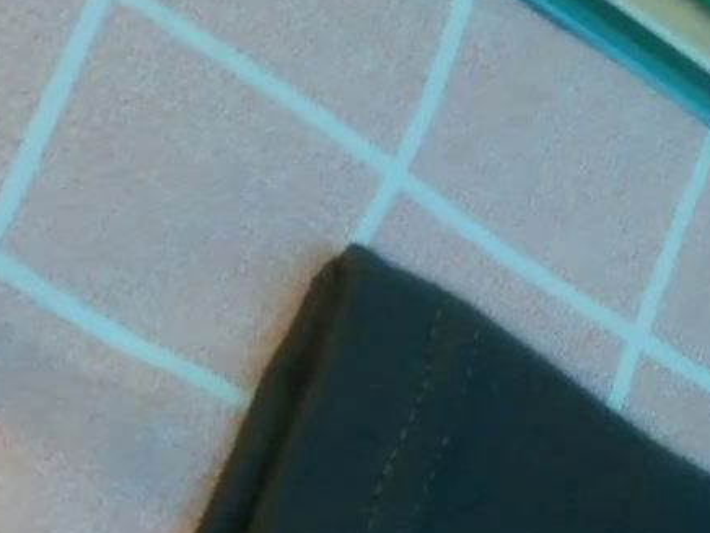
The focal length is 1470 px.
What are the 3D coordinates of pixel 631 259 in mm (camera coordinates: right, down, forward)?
(40, -1, 228)

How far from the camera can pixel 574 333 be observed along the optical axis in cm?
22.0

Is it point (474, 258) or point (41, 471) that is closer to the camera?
point (41, 471)

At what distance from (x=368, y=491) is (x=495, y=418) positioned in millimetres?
23

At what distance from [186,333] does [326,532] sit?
0.03 m

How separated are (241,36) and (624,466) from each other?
8.1cm

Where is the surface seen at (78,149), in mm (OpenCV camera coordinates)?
(-35, -15, 187)

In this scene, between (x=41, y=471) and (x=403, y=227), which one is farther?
(x=403, y=227)

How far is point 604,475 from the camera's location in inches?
8.36

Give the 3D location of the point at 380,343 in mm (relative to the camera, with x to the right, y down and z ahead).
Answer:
(3, 10, 199)

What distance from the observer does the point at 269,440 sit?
0.621 ft

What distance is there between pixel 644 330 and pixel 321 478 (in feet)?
0.20

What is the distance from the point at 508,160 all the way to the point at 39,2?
0.07 meters

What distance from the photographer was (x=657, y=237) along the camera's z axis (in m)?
0.23

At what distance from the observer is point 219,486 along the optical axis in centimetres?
18.5

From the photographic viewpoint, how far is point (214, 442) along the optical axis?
186mm

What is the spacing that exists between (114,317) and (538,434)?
0.205ft

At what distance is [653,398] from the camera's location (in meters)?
0.22

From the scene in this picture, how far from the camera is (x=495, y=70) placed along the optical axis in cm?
22.5

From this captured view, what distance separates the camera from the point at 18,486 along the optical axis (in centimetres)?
17.1
